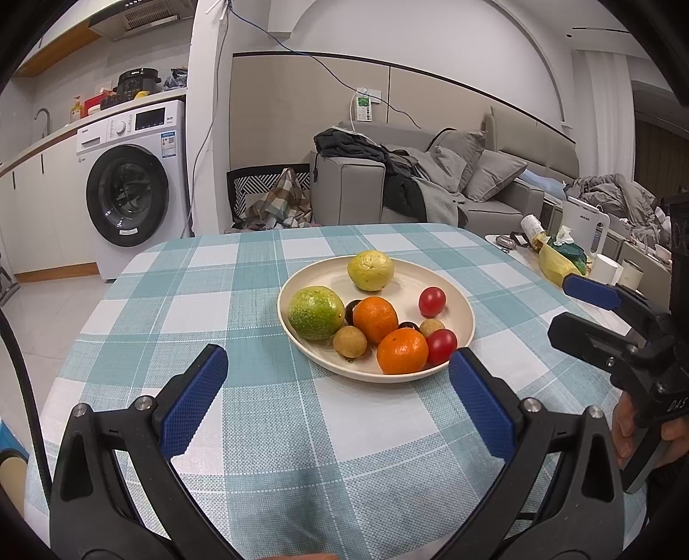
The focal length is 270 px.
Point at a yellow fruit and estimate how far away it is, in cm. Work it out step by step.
Pixel: (370, 269)
Edges: (354, 284), (388, 256)
Span in pixels = sqrt((388 - 354)^2 + (284 - 256)^2) = 44 px
Actual span: about 4.9 cm
Distance = focal length * actual span / span in pixels = 270 * 4.9 / 44 = 30.1 cm
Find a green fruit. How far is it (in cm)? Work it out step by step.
Pixel: (315, 312)
Edges: (286, 316), (344, 311)
Span in pixels = sqrt((344 - 286)^2 + (316 - 311)^2) = 58 px
Actual span: about 4.9 cm
Distance = focal length * actual span / span in pixels = 270 * 4.9 / 58 = 22.8 cm
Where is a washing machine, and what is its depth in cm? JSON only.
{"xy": [128, 189], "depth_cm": 100.9}
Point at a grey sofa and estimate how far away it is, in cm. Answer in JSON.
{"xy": [492, 217], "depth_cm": 121.9}
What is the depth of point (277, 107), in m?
1.386
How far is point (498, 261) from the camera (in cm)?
42.2
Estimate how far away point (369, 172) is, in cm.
95.9
